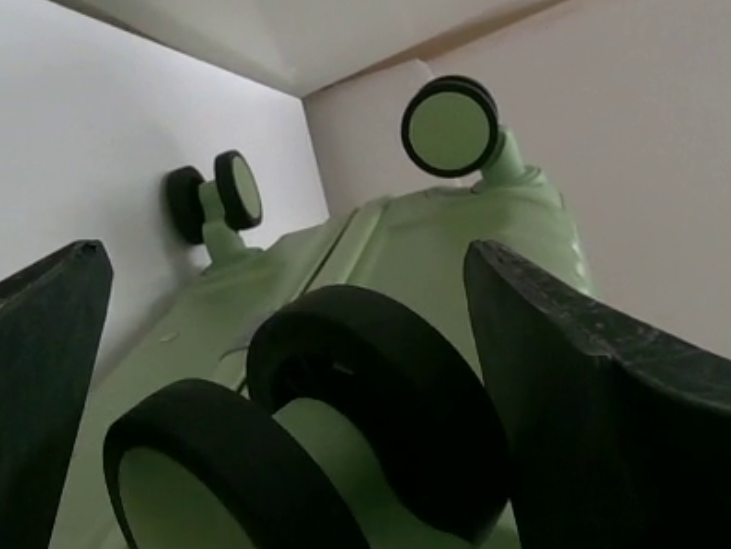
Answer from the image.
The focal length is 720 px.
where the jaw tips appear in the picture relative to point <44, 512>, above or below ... above
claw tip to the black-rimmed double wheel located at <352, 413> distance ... 1.7 inches
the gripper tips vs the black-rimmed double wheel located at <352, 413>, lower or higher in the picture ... higher
